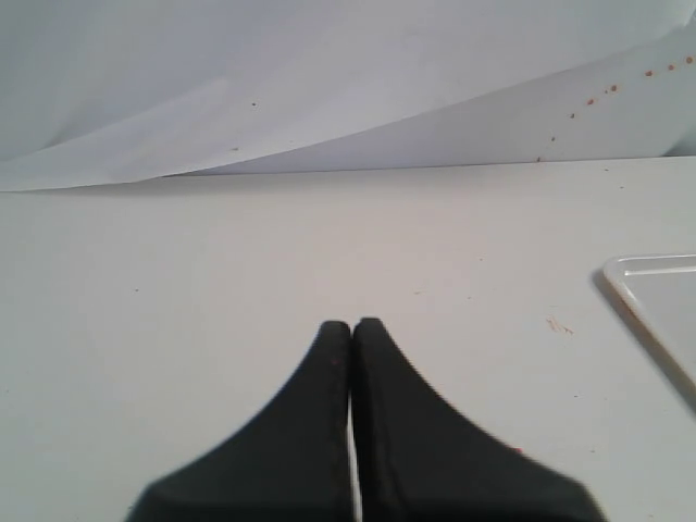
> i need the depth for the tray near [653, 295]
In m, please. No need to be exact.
approximately 0.44 m
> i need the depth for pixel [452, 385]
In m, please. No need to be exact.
approximately 0.36 m
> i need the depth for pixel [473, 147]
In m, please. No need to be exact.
approximately 0.68 m
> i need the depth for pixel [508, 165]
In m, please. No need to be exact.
approximately 0.69 m
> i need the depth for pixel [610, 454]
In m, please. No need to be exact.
approximately 0.31 m
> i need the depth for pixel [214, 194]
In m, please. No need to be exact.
approximately 0.65 m
